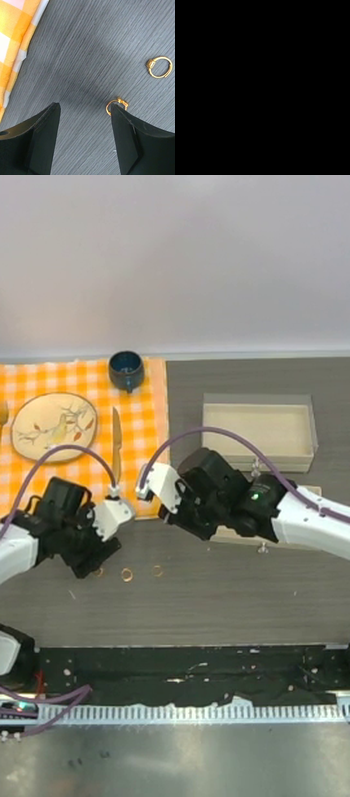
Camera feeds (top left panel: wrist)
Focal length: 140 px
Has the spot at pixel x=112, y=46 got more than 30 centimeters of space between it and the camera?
nope

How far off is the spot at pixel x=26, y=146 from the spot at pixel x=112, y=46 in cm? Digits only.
10.8

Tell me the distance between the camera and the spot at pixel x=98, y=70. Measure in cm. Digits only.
14.4

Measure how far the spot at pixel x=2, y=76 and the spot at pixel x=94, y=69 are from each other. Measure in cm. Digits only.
9.2

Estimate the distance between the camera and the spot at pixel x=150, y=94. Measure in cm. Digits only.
14.9

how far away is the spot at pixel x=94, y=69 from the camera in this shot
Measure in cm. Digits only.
14.4

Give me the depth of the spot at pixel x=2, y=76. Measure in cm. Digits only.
14.2

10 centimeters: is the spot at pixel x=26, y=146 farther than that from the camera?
nope

